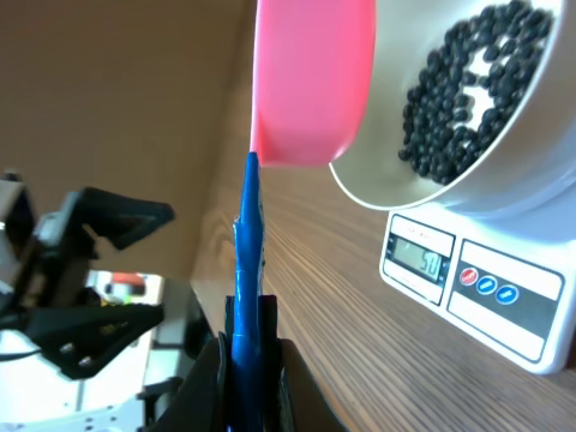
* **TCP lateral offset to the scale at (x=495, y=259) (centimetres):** right 15.1
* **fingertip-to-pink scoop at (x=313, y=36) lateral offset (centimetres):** right 1.7
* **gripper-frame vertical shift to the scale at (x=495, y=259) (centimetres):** down 5.5
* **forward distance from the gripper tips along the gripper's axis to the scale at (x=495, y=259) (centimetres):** 13.8
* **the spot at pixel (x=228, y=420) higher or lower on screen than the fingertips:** lower
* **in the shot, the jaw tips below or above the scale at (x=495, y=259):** below
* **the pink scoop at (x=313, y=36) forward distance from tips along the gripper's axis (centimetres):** 5.1
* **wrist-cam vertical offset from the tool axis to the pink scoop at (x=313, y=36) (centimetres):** up 7.2
